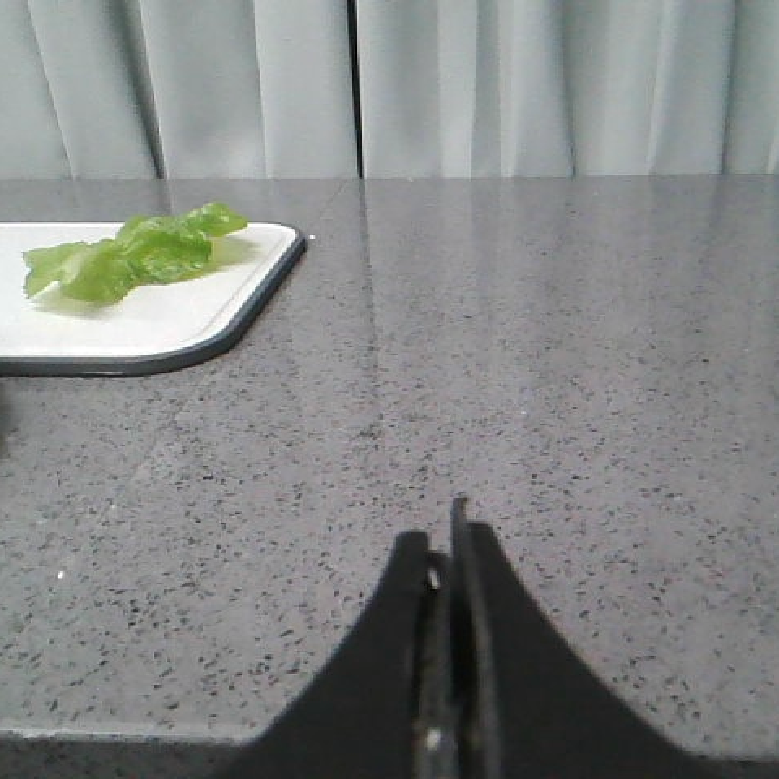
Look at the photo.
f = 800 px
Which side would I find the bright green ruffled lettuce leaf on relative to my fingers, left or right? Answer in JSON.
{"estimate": "left"}
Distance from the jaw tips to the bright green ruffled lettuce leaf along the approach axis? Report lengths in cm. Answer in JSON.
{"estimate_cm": 38.0}
